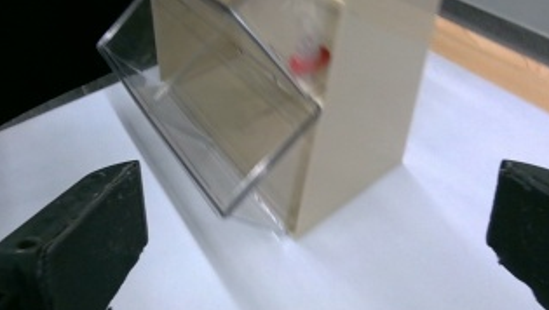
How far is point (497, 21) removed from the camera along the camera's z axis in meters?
1.413

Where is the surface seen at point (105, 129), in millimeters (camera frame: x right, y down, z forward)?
(-187, -28, 422)

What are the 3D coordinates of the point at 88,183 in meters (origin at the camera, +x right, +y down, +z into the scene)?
(-0.039, 0.006, 0.080)

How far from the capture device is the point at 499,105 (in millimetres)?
385

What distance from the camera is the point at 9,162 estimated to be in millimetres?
403

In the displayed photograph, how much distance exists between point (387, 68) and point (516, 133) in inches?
7.62

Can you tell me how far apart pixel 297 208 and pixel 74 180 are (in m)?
0.232

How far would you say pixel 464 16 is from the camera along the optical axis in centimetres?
145.4

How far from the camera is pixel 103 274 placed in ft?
0.248

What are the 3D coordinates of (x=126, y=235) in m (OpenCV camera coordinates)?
(-0.032, 0.018, 0.084)

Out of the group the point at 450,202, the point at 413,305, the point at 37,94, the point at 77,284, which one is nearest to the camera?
the point at 77,284

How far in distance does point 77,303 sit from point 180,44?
1.318ft

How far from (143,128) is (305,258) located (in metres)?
0.236

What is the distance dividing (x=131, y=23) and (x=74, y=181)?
17.2 cm

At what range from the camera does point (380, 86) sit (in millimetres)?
257

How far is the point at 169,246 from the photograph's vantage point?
31.8 cm

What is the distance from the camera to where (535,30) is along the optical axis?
1.293m

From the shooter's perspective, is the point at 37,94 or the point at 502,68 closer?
the point at 502,68

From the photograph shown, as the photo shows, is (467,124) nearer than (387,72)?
No

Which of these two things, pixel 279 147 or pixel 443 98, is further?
pixel 443 98

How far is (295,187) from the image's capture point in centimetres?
29.0

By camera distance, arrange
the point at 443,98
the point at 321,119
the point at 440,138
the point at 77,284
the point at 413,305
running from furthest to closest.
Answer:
the point at 443,98 > the point at 440,138 > the point at 413,305 > the point at 321,119 > the point at 77,284

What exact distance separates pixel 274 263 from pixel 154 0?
29.3cm
